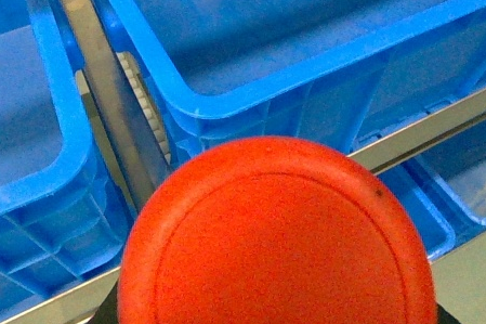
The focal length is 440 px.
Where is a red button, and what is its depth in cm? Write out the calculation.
Location: (274, 248)
Endpoints: (127, 245), (422, 245)
Span in the image = 422 - 127 = 295 px
Real span ≈ 4.9 cm
Depth = focal length × real span / span in the image = 440 × 4.9 / 295 = 7.3 cm
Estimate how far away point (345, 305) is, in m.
0.07
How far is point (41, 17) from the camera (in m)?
0.28
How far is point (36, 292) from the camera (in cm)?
28.8
